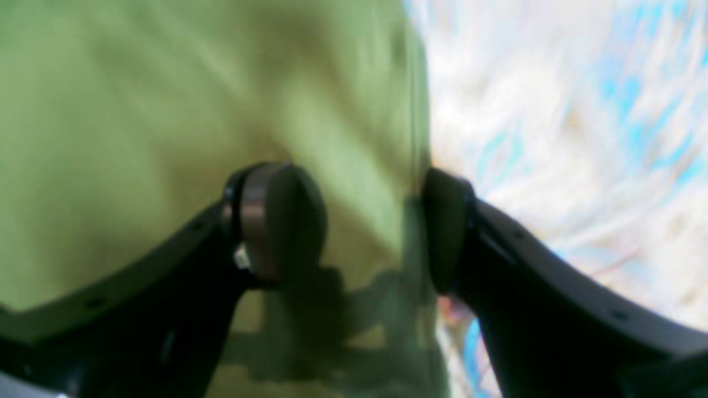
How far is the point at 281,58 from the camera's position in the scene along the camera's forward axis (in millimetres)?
117

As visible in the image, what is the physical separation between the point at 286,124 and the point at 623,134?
0.448 ft

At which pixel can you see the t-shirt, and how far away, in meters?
(166,110), 0.121 meters

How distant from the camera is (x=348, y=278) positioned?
0.119 m

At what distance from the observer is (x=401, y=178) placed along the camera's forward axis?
0.115m

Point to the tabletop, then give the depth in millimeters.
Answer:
(553, 110), 125 millimeters

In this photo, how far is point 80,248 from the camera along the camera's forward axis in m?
0.125

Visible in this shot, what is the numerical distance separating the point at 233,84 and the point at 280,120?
23 mm

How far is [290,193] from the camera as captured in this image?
109 millimetres

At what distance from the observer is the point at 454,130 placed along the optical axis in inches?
5.03

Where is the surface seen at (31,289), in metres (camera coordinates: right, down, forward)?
(-0.136, 0.038, 0.125)

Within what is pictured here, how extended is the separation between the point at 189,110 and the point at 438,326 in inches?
5.14

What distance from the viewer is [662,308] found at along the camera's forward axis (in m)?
0.124

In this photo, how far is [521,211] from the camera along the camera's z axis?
127 millimetres

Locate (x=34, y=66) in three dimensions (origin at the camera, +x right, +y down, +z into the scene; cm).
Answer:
(-13.0, -5.5, 12.1)

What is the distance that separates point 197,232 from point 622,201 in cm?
15.8
